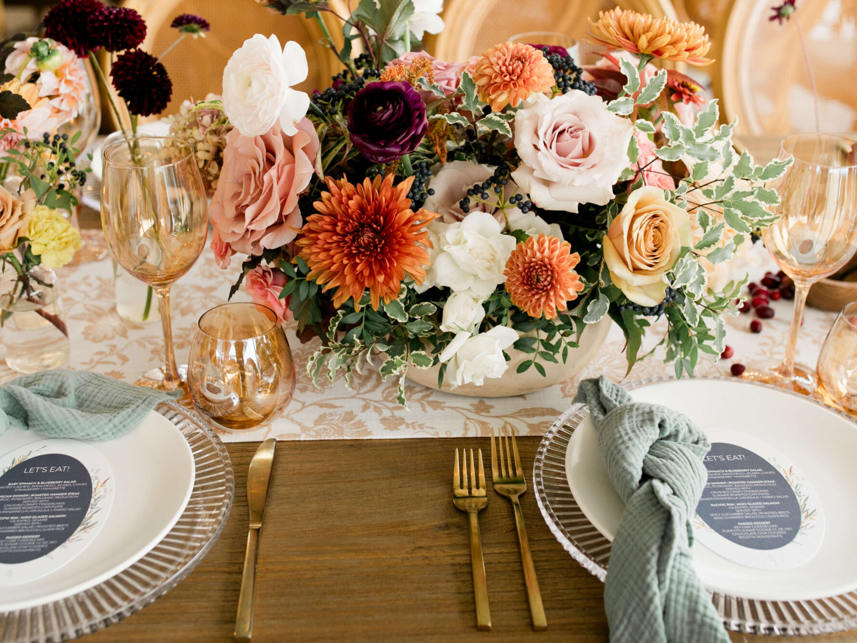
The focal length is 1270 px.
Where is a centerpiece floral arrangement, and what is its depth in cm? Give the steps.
Position in the image: (476, 189)
Endpoints: (194, 110), (757, 228)
Size in the image = √((757 − 194)² + (228 − 110)²) = 575 px
Real size ≈ 47.3 cm
Distance = focal length × real size ÷ size in the image = 1270 × 47.3 ÷ 575 = 104.5 cm
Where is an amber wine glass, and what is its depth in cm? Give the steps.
Position in the image: (154, 218)
Endpoints: (146, 137), (173, 386)
Size in the image = √((173 − 146)² + (386 − 137)²) = 250 px
Real size ≈ 21.0 cm
Distance = focal length × real size ÷ size in the image = 1270 × 21.0 ÷ 250 = 106.7 cm
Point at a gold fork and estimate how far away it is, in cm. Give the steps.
Position in the image: (514, 489)
Endpoints: (496, 430), (541, 630)
Size in the image = √((541 − 496)² + (630 − 430)²) = 205 px
Real size ≈ 16.9 cm
Distance = focal length × real size ÷ size in the image = 1270 × 16.9 ÷ 205 = 104.7 cm
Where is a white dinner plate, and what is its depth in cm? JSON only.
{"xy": [813, 451], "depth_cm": 106.1}
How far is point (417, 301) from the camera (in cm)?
107.1
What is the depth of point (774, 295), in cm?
131.5
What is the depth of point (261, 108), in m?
0.993
